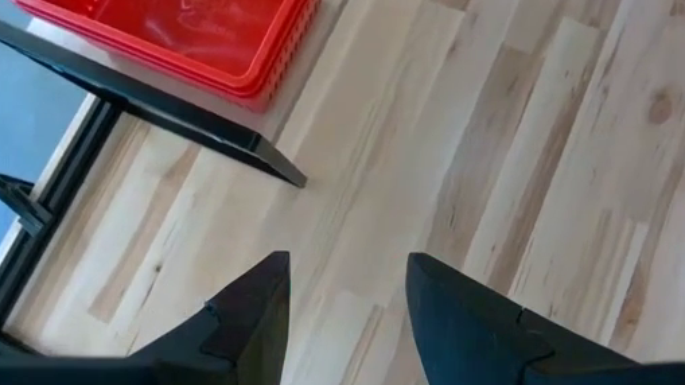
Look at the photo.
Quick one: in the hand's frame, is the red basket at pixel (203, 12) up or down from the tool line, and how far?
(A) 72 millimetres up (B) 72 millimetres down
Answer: A
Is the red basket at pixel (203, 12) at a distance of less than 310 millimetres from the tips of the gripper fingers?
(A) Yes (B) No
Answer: A
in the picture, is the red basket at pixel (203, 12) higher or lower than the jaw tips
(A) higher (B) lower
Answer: A
